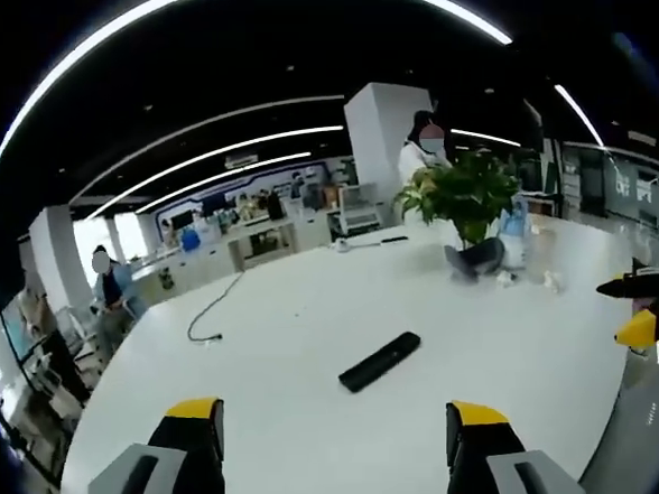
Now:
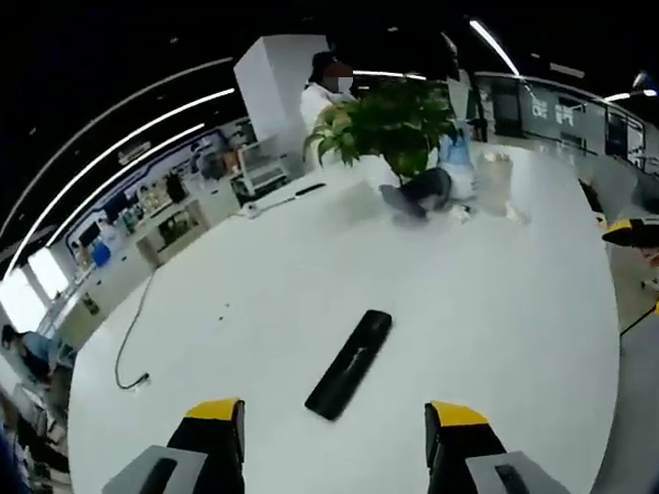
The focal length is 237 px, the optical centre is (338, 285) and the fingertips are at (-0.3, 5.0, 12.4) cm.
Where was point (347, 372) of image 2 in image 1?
[378, 365]
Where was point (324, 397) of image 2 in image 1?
[355, 375]
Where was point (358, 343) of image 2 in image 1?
[392, 349]
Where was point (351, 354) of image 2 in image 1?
[384, 355]
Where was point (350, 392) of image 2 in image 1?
[374, 379]
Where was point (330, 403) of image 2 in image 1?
[357, 380]
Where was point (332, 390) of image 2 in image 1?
[363, 374]
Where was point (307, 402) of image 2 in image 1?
[341, 376]
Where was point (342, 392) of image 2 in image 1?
[369, 377]
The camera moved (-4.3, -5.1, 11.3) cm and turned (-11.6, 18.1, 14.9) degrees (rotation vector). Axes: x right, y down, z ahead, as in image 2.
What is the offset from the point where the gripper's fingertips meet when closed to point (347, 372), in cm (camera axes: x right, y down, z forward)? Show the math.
In image 1: (378, 365)
Lens distortion: small
Corrected for the turn = (378, 365) rotated by (11.6, -18.1, -14.9) degrees = (315, 311)
Disparity in y = 311 - 372 = -61 px
Pixels from centre = 311 - 285 = 26 px
Depth = (focal length * move down - pixels from centre * move ahead) / disparity = (237 * (-5.1) - 26 * 11.3) / (-61) = (-1208.7 - 293.8) / (-61) = -1502.5 / (-61) = 24.6 cm
Right of the camera ≈ 0.9 cm
Down from the camera ≈ 9.5 cm
Offset = (right, down, depth) - fingertips = (0.9, 9.5, 24.6) - (-0.3, 5.0, 12.4) = (1.2, 4.5, 12.2) cm
Between the fingers? no
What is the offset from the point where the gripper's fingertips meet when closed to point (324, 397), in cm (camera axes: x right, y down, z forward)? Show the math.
In image 1: (355, 375)
Lens distortion: small
Corrected for the turn = (355, 375) rotated by (11.6, -18.1, -14.9) degrees = (297, 327)
Disparity in y = 327 - 397 = -70 px
Pixels from centre = 327 - 285 = 42 px
Depth = (focal length * move down - pixels from centre * move ahead) / disparity = (237 * (-5.1) - 42 * 11.3) / (-70) = (-1208.7 - 474.6) / (-70) = -1683.3 / (-70) = 24.0 cm
Right of the camera ≈ -1.6 cm
Down from the camera ≈ 12.3 cm
Offset = (right, down, depth) - fingertips = (-1.6, 12.3, 24.0) - (-0.3, 5.0, 12.4) = (-1.3, 7.3, 11.6) cm
Between the fingers? no
